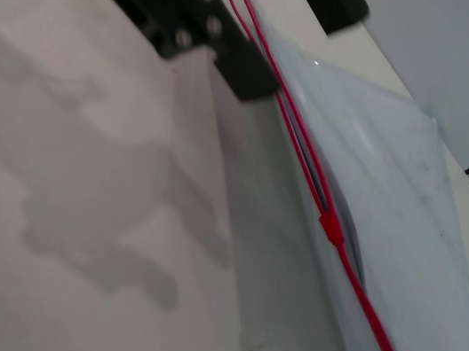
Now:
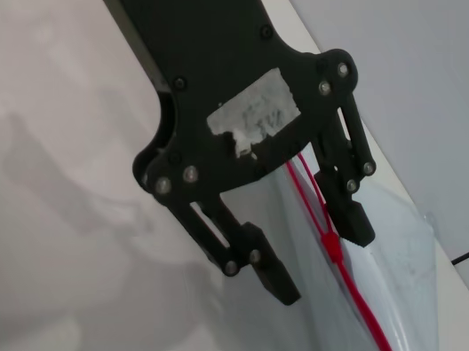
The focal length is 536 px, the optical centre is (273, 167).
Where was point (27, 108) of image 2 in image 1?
[0, 17]
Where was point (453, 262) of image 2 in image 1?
[466, 172]
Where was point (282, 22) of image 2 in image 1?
out of view
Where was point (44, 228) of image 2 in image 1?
[28, 139]
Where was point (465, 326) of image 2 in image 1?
out of view
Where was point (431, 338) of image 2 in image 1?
[446, 244]
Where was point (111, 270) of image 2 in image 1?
[104, 182]
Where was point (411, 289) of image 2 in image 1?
[424, 197]
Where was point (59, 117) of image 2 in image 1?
[35, 26]
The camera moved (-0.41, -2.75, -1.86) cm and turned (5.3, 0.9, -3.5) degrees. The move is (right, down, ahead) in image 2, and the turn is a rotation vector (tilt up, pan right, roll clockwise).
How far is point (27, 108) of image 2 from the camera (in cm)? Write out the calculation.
Match in image 1: (0, 17)
Lens distortion: small
Without the rotation = (0, 17) rotated by (-5.3, -0.9, 3.5) degrees = (4, 52)
Disparity in y = 52 - 108 = -56 px
Pixels from centre = 52 - 167 = -115 px
Depth = (focal length · move down - pixels from centre · move ahead) / disparity = (536 · (-2.75) - (-115) · (-1.86)) / (-56) = (-1474 - 213.9) / (-56) = -1687.9 / (-56) = 30.1 cm
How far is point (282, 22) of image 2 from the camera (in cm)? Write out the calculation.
Match in image 1: out of view, so can't triangulate
Estimated depth ≈ 49.6 cm
